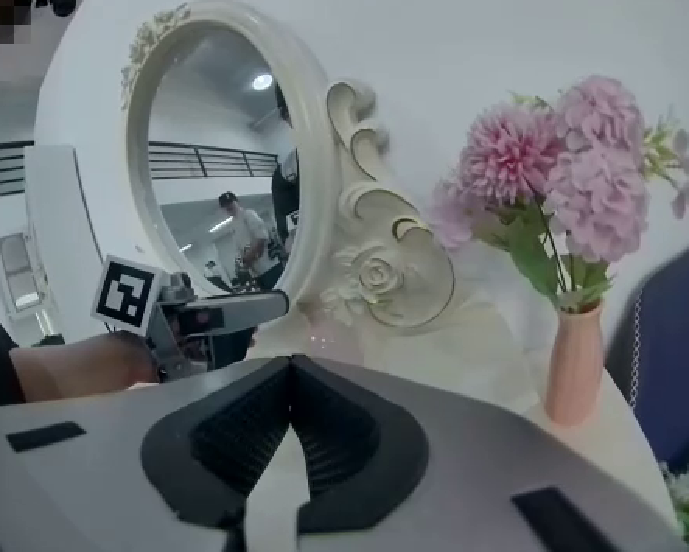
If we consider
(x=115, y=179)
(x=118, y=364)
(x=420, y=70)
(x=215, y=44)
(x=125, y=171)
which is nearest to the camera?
(x=118, y=364)

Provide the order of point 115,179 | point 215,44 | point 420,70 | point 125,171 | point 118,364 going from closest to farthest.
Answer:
point 118,364 → point 420,70 → point 215,44 → point 125,171 → point 115,179

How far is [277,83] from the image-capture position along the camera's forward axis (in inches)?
10.10

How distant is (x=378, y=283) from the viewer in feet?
0.925

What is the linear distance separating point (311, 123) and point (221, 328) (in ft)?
0.830

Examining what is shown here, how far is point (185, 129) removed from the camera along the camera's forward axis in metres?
0.350

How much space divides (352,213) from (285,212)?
0.386ft

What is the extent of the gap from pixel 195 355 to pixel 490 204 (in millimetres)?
273

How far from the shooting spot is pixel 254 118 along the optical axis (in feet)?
0.981

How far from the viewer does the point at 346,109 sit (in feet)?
0.762

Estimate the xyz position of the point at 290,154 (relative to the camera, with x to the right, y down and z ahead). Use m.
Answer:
(-0.073, -0.173, 0.300)

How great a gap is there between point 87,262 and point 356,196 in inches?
44.32

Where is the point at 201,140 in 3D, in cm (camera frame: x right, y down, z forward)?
(-27.0, -26.2, 35.1)

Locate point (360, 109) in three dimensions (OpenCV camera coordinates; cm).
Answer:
(2.6, -18.7, 23.2)

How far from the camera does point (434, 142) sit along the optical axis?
0.760 ft

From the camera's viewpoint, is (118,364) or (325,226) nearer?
(118,364)

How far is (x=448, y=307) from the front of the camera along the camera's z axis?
284 millimetres

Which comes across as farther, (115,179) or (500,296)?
(115,179)

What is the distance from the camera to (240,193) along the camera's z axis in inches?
14.35

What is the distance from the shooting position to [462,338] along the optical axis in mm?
285

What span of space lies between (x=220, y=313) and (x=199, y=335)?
3.1 centimetres

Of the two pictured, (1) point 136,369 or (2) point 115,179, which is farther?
(2) point 115,179

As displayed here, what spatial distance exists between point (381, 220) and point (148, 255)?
21.17 inches
